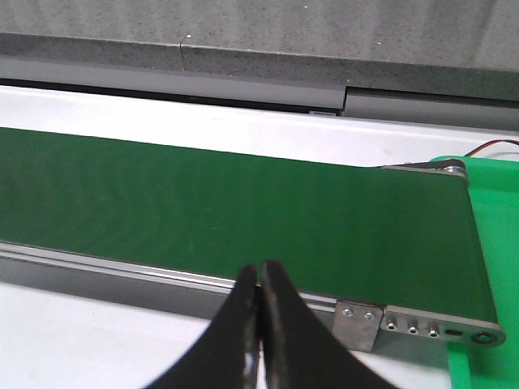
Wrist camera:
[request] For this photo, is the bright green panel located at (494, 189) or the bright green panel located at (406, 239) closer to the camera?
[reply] bright green panel located at (406, 239)
